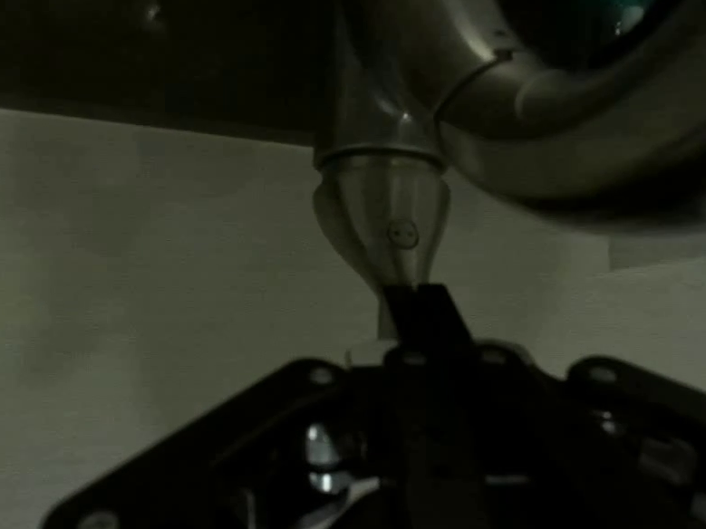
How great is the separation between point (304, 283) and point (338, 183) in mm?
117

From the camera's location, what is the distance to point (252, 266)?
0.334 metres

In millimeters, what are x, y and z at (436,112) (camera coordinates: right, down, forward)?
(19, -35, 155)

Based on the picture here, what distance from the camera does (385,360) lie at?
0.130m

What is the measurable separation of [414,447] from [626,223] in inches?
1.80

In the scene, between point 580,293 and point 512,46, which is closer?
point 512,46

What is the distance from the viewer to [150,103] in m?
0.319

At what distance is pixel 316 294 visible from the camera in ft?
1.118

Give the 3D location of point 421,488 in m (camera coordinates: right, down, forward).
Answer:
(0.009, 0.029, 0.086)

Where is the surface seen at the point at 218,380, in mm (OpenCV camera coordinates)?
(-67, 58, 324)

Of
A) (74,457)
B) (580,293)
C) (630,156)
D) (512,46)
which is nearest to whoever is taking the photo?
(630,156)

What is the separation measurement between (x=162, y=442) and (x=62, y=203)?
0.247 m

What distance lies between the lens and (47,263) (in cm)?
30.9

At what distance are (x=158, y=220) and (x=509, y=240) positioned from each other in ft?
0.616

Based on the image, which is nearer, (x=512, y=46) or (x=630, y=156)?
(x=630, y=156)

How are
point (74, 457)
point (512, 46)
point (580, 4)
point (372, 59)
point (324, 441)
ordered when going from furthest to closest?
point (580, 4)
point (74, 457)
point (372, 59)
point (512, 46)
point (324, 441)

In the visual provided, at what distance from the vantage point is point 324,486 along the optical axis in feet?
0.404

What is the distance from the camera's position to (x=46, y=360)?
30.5 centimetres

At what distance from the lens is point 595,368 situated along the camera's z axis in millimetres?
128

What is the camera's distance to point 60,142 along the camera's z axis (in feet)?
1.031

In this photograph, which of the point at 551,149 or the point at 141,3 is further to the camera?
the point at 141,3

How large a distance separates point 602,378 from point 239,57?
0.258m

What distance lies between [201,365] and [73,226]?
9.2 cm
